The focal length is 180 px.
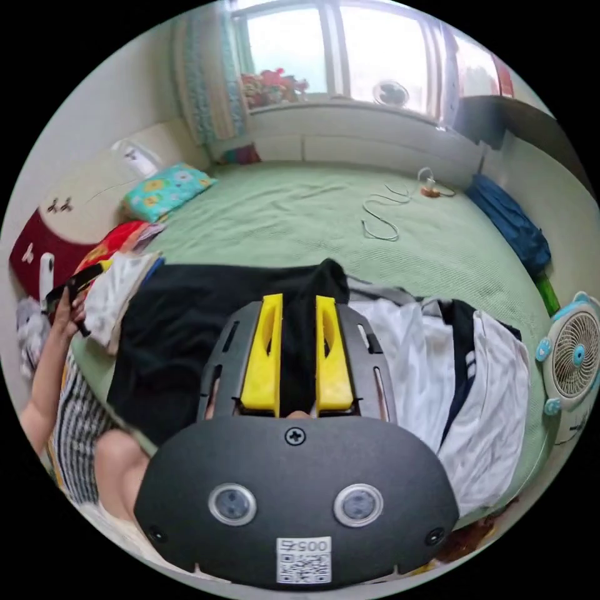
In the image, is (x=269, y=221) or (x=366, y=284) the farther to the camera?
(x=269, y=221)

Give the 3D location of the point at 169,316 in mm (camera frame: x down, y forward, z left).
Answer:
(27, 320, 294)

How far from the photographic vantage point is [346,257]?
390 millimetres

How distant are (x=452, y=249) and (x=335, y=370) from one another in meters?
0.592

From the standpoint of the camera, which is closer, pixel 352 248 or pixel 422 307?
pixel 422 307

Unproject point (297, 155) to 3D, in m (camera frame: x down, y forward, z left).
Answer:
(-1.029, 0.962, 0.029)

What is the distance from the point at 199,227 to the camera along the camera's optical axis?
0.551 metres

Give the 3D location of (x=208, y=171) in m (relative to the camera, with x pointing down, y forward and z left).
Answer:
(-1.040, 1.023, 0.736)

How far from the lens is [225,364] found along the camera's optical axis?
7.0 cm

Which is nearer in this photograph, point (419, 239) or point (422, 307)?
point (422, 307)

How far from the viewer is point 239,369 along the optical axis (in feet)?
0.226

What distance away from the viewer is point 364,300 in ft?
0.888

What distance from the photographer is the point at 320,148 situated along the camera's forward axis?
0.892 m

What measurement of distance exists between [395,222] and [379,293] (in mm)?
374

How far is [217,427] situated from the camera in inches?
1.72

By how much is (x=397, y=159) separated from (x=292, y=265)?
1.144 metres

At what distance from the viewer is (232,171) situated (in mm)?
963

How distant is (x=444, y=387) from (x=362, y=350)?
0.191 meters

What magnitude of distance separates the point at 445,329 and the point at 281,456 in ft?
0.824

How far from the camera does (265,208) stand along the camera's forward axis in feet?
1.867

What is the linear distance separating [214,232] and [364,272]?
48.3 cm

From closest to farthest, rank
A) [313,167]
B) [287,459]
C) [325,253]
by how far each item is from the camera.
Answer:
[287,459], [325,253], [313,167]

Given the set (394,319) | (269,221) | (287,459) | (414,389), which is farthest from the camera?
(269,221)
